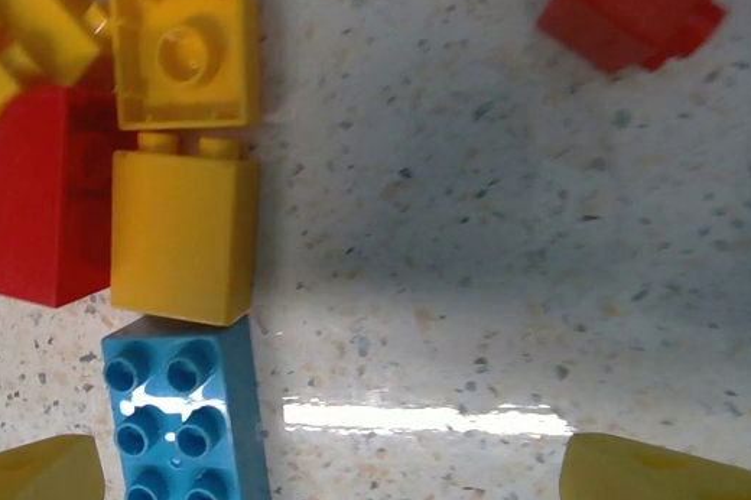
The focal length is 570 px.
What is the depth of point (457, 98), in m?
0.126
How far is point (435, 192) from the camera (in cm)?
13.0
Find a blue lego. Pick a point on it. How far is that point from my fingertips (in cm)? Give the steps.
Where the fingertips would meet: pixel (329, 463), depth ~ 9.3 cm
Blue lego: pixel (179, 377), depth ~ 13.0 cm
Ahead = object depth - fingertip depth = 13.0 - 9.3 = 3.7 cm
Right of the fingertips ~ -3.4 cm
Down from the fingertips ~ -0.6 cm
Total distance = sqrt(ahead**2 + right**2 + down**2) = sqrt(3.7**2 + (-3.4)**2 + (-0.6)**2) = 5.1 cm
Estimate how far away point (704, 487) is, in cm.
7.0
